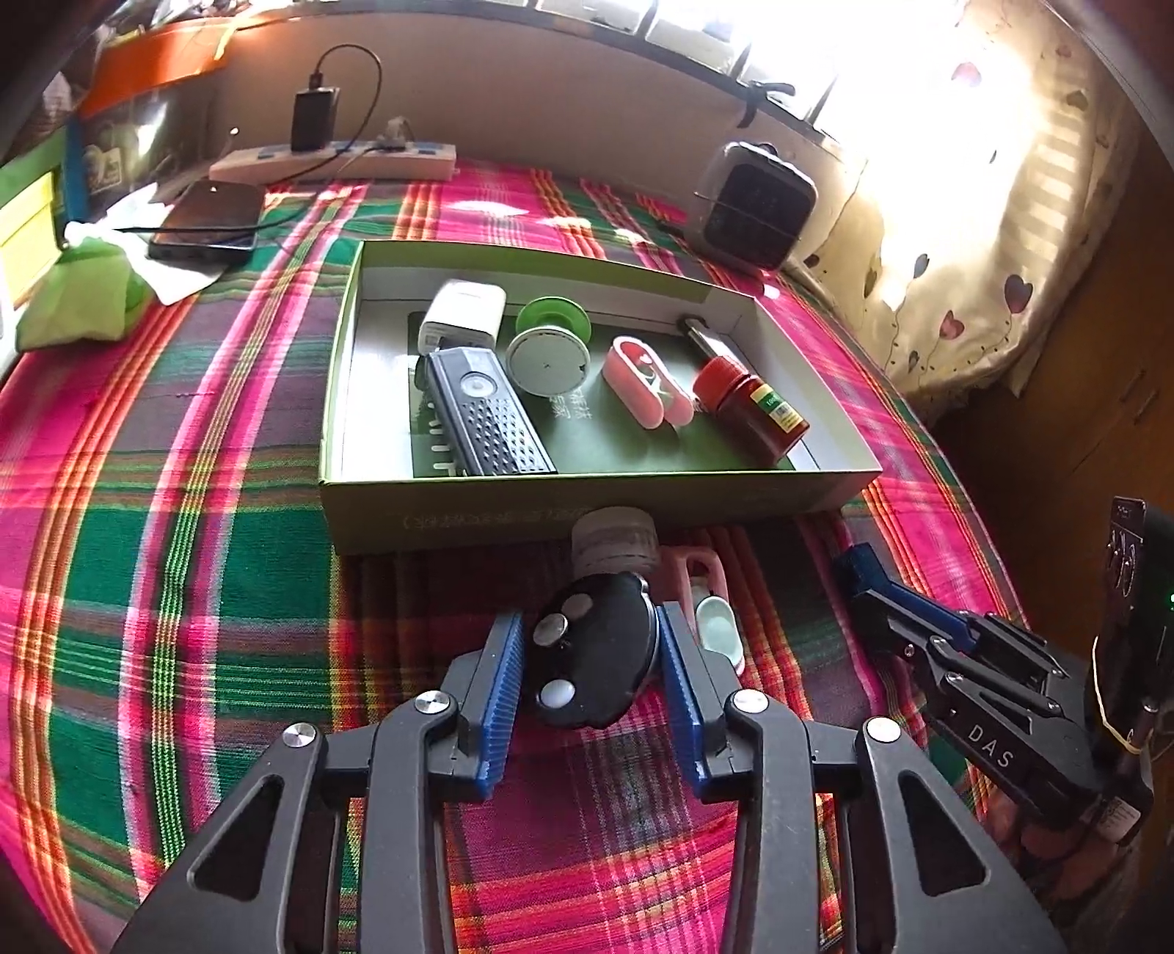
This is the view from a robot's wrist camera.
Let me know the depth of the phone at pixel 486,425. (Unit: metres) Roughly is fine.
0.14
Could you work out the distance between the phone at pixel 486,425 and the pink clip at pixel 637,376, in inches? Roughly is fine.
3
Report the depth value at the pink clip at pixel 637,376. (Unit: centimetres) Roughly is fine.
19
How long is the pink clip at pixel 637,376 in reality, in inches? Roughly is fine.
2
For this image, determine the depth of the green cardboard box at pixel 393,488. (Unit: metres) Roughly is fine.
0.10
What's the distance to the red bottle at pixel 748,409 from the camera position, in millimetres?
202
